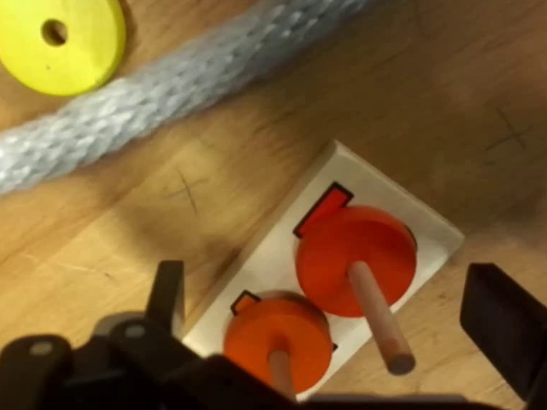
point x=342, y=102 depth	6.5 in.
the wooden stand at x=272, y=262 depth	6.8 in.
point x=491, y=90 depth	6.6 in.
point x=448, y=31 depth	6.2 in.
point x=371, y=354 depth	8.1 in.
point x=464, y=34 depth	6.3 in.
